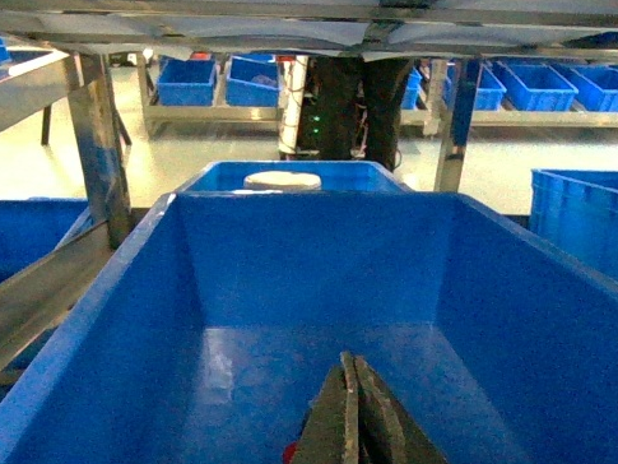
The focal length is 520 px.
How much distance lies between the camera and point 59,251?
79.4 centimetres

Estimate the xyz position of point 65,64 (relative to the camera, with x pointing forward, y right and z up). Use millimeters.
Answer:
(840, -390, 269)

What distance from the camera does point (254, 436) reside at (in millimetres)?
447

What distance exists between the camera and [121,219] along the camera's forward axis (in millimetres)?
999

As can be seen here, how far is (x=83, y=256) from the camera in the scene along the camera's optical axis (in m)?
0.88

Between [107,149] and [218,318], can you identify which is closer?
[218,318]

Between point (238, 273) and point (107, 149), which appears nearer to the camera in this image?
point (238, 273)

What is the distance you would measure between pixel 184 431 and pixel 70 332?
223 millimetres

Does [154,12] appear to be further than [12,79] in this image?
No

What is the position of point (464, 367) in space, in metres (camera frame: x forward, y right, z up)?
(0.551, 0.169, -0.148)

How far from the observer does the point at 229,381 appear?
52.7cm

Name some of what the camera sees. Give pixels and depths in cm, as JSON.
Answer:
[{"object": "deep blue bin", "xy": [116, 337], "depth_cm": 31.6}]

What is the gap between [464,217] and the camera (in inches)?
22.86

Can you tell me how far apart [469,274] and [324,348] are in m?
0.18

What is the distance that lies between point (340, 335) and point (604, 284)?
328 mm

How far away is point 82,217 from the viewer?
1029mm

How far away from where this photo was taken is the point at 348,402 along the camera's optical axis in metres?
0.08

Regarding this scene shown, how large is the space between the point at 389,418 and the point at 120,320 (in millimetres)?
287
